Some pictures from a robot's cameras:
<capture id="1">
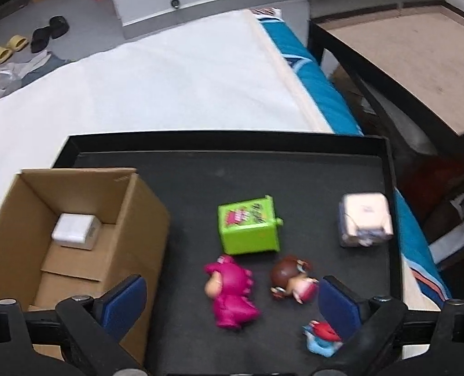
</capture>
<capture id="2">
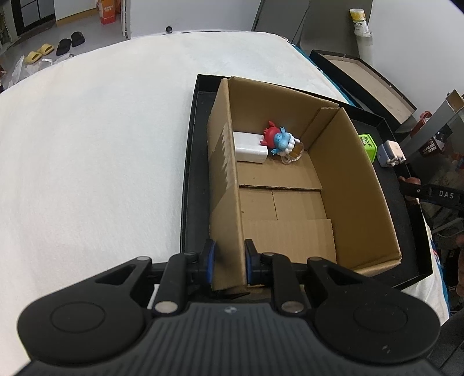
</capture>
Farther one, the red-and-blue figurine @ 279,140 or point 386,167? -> Point 386,167
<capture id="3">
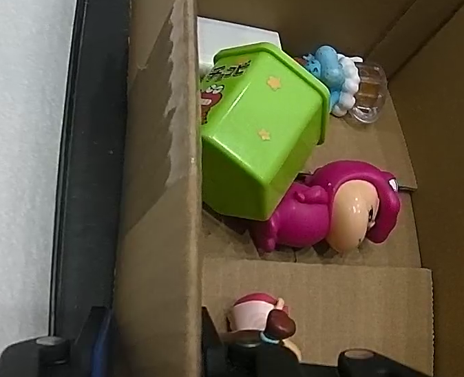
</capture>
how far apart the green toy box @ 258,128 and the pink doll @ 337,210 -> Approximately 0.053 m
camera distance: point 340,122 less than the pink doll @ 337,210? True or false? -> False
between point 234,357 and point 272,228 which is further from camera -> Point 272,228
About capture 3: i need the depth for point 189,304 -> Approximately 0.109 m
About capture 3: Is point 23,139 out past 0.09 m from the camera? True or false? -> True
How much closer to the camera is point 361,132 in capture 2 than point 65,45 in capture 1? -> 1.187 m
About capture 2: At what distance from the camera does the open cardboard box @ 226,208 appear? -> Approximately 0.149 m
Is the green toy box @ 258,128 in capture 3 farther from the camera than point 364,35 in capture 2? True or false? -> False
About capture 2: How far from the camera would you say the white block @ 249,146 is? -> Approximately 0.256 m
